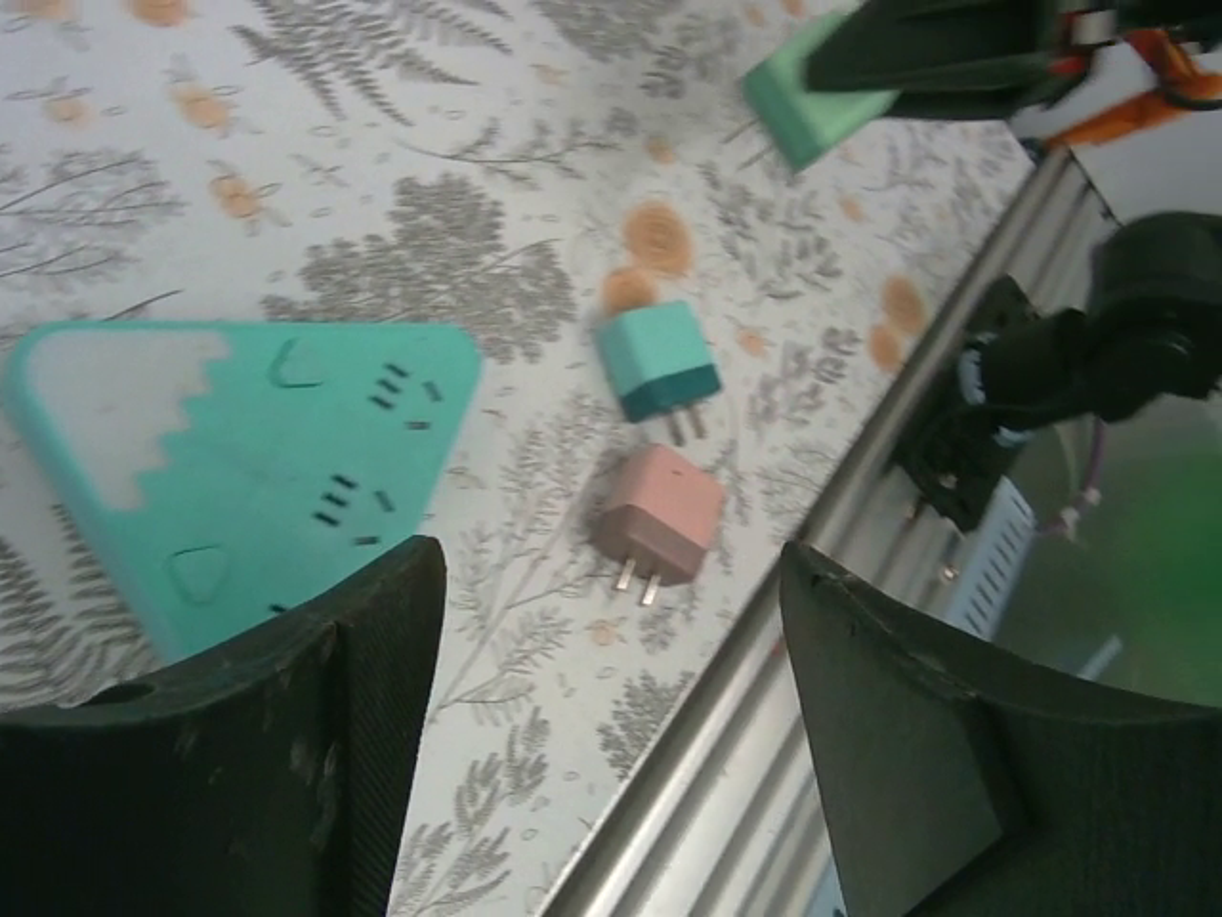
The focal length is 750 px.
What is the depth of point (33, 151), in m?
0.238
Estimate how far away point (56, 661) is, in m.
0.210
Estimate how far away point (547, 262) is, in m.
0.330
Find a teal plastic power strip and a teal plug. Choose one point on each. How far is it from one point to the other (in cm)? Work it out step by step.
Teal plastic power strip: pixel (294, 467), depth ≈ 21.9 cm
Teal plug: pixel (655, 354), depth ≈ 31.4 cm
Offset across the image ≈ 12.2 cm
Depth offset = 31.4 - 21.9 = 9.5 cm
Total distance = √(offset across the image² + depth offset²) = √(12.2² + 9.5²) = 15.5 cm
